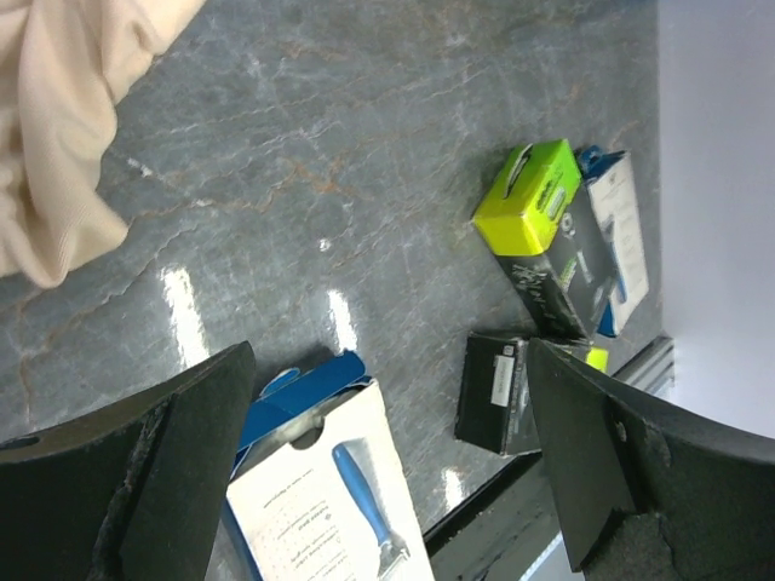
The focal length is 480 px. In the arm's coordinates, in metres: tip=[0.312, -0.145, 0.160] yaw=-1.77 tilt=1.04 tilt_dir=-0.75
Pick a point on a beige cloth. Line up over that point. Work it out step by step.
Beige cloth: at (74, 55)
Going straight down, the gripper lands at: (208, 315)
Gap right in the image ≈ -0.064 m
Gap up in the image ≈ 0.114 m
Image right, in the arm's axes = (cos(yaw), sin(yaw)) = (cos(-1.77), sin(-1.77)) = (-0.198, -0.980)
Image up, in the arm's axes = (-sin(yaw), cos(yaw)) = (0.980, -0.198)
Move = gap right × image right + gap up × image up = -0.064 × (-0.198, -0.980) + 0.114 × (0.980, -0.198) = (0.124, 0.040) m
Goal = tip + move = (0.312, -0.145) + (0.124, 0.040) = (0.436, -0.105) m
Distance to move = √(0.124² + 0.040²) = 0.130 m
Already lined up (within 0.02 m)? 0.130 ≥ 0.02, so no
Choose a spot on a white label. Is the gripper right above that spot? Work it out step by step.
White label: at (504, 363)
Going straight down, the gripper lands at: (208, 315)
Gap right in the image ≈ 0.229 m
Gap up in the image ≈ -0.053 m
Image right, in the arm's axes = (cos(yaw), sin(yaw)) = (cos(-1.77), sin(-1.77)) = (-0.198, -0.980)
Image up, in the arm's axes = (-sin(yaw), cos(yaw)) = (0.980, -0.198)
Move = gap right × image right + gap up × image up = 0.229 × (-0.198, -0.980) + (-0.053) × (0.980, -0.198) = (-0.097, -0.214) m
Goal = tip + move = (0.312, -0.145) + (-0.097, -0.214) = (0.215, -0.359) m
Distance to move = √((-0.097)² + (-0.214)²) = 0.235 m
Lined up (within 0.02 m)? 0.235 ≥ 0.02, so no
